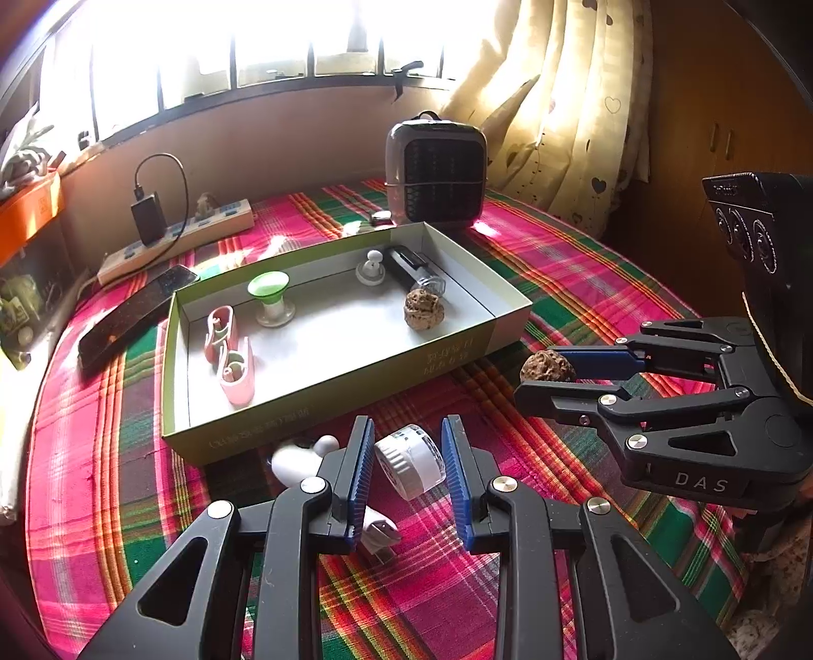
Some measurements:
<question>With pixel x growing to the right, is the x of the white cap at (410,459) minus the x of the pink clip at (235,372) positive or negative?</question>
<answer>positive</answer>
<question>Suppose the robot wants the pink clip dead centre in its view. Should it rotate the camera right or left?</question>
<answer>left</answer>
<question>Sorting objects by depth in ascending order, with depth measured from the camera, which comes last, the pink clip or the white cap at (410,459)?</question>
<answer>the pink clip</answer>
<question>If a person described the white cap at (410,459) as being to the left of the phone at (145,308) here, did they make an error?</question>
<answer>yes</answer>
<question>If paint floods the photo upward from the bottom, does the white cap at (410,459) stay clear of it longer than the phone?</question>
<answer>no</answer>
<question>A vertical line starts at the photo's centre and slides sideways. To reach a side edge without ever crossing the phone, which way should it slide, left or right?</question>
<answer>right</answer>
